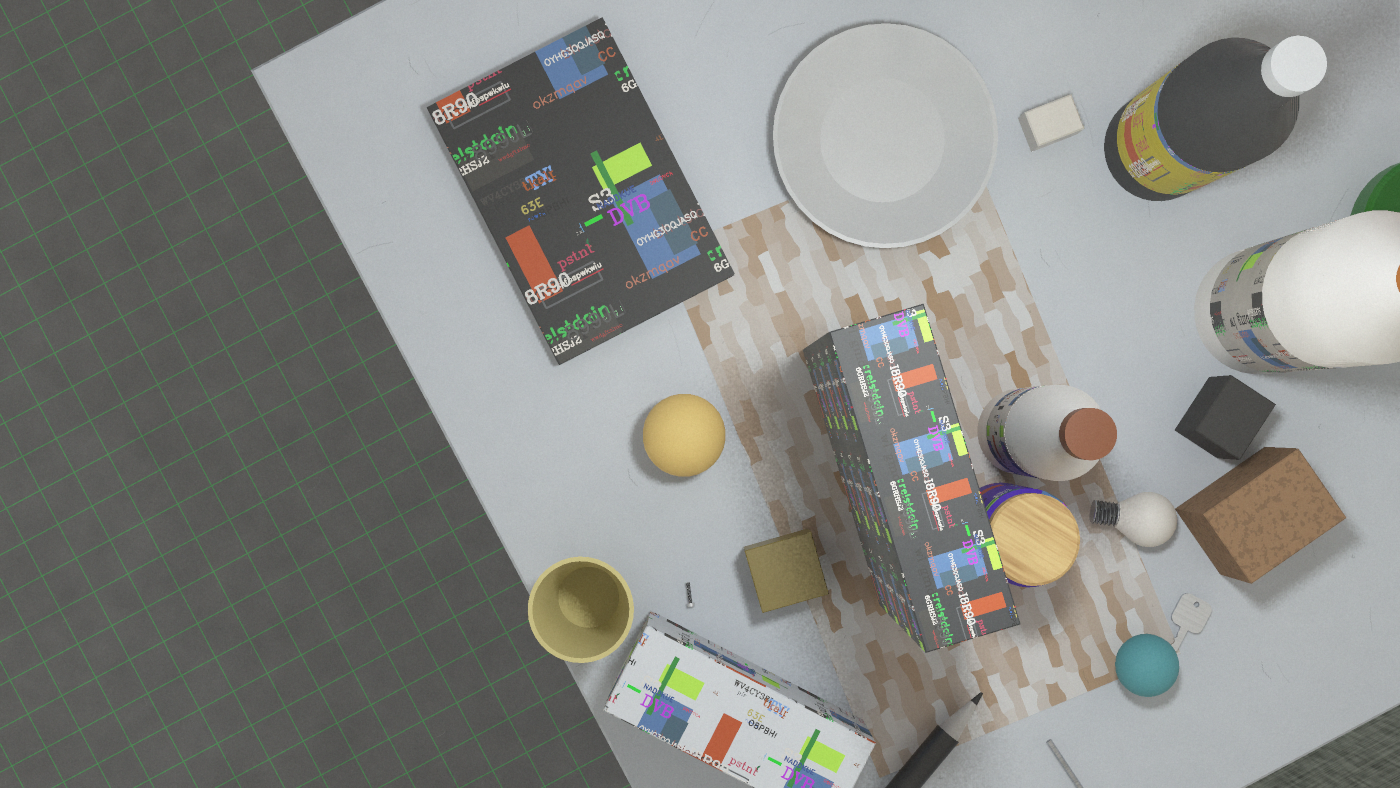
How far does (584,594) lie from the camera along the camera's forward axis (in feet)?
4.182

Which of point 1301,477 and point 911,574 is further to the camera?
point 1301,477

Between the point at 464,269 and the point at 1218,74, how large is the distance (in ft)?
1.715

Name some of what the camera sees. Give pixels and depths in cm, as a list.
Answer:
- ball (684, 435): 122.3 cm

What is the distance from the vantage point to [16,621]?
217.9 cm

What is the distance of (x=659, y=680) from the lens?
3.886ft

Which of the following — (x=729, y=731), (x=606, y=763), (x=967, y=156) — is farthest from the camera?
(x=606, y=763)

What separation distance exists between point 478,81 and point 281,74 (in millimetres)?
140

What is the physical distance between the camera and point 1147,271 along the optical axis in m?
1.282

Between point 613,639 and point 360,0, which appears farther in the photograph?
point 360,0

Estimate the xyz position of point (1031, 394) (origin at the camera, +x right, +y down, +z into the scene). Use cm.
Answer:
(20.6, 0.0, 114.1)

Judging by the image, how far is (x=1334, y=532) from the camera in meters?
1.280

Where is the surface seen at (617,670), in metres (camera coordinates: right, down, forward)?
(-0.057, 0.192, 1.278)

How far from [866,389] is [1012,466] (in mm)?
213

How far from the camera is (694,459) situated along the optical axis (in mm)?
1230

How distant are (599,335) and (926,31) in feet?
1.005

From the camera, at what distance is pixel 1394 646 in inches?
50.33

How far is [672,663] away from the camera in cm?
118.4
